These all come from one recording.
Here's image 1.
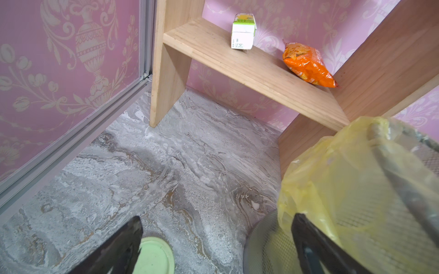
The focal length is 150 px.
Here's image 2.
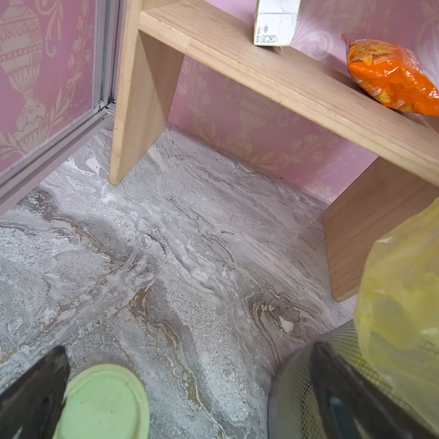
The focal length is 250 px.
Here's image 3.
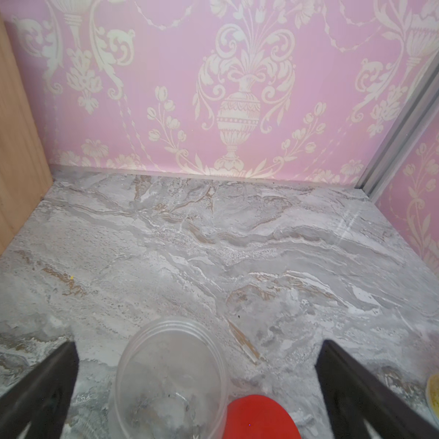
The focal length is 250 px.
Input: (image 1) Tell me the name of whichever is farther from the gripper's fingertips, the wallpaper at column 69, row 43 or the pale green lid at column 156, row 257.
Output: wallpaper
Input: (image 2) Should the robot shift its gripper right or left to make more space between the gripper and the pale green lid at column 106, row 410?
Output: right
